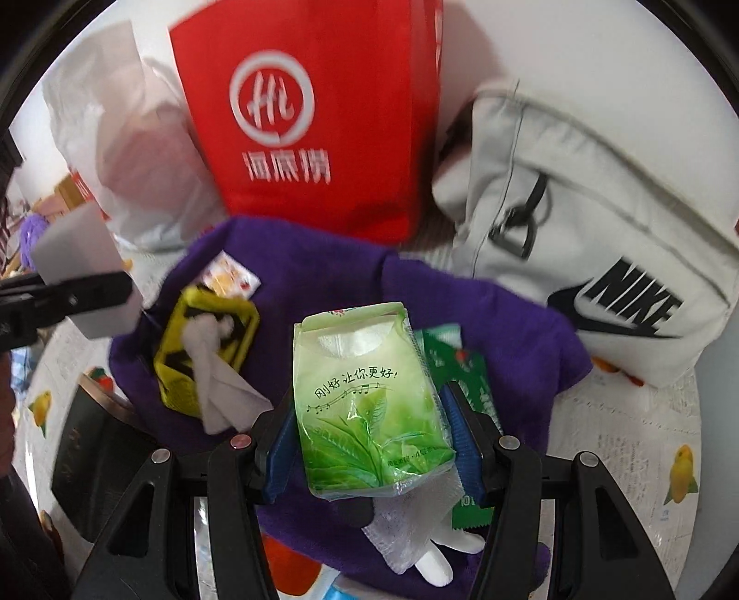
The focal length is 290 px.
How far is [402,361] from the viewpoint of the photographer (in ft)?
0.363

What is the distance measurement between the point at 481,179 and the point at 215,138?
252 millimetres

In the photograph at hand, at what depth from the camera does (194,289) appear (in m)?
0.202

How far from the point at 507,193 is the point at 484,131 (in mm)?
48

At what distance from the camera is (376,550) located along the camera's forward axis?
0.117m

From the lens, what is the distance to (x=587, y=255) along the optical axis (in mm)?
151

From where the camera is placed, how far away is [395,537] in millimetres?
115

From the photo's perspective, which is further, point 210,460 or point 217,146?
point 217,146

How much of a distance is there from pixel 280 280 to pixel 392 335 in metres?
0.164

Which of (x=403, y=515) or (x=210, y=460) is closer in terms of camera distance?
(x=210, y=460)

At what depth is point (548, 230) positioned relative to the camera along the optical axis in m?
0.162

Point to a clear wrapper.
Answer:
(411, 531)

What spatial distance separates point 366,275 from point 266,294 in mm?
94

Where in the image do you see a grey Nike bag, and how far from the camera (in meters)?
[601, 222], 0.138 meters

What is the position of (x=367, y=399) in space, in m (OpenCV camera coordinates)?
(-0.003, 0.031, 0.101)

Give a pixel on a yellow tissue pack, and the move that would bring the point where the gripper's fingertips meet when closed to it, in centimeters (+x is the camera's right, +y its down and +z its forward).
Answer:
[175, 390], offset (-14.6, 1.9, 3.4)

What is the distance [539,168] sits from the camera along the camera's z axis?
0.150 m

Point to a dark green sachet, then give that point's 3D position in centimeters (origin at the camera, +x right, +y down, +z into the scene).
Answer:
(467,369), at (6.0, 3.7, 17.9)

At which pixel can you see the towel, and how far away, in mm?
[324, 268], 235 mm

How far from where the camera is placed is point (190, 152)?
249 millimetres

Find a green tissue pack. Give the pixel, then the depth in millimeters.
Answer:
(370,406), 99 millimeters

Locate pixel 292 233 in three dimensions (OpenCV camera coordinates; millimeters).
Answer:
(-76, -74, 247)

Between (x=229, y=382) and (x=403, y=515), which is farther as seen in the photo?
(x=229, y=382)
